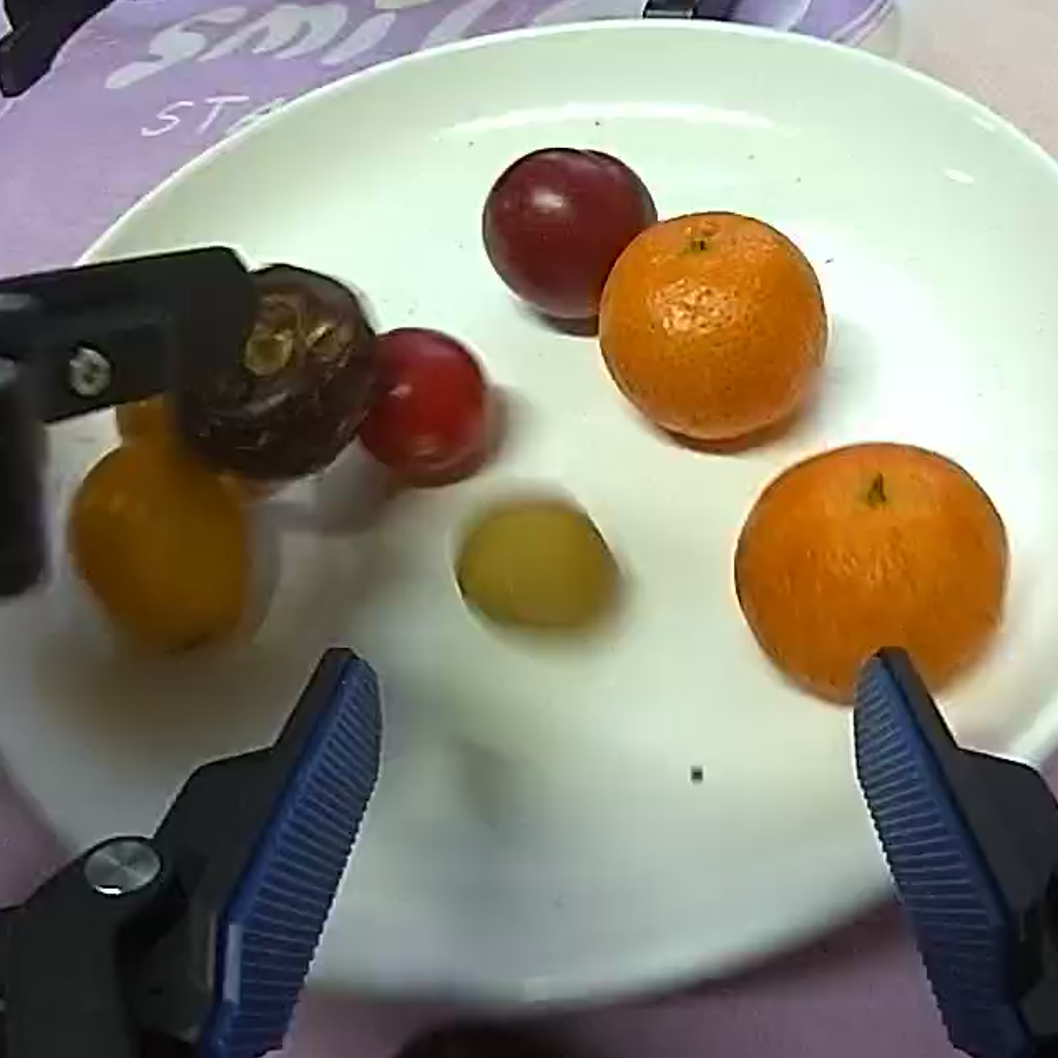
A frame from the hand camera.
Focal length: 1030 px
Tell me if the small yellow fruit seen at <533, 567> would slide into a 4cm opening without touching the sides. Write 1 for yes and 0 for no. 1
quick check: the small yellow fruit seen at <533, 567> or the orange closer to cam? The orange
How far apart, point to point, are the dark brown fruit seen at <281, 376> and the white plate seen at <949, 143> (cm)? 16.0cm
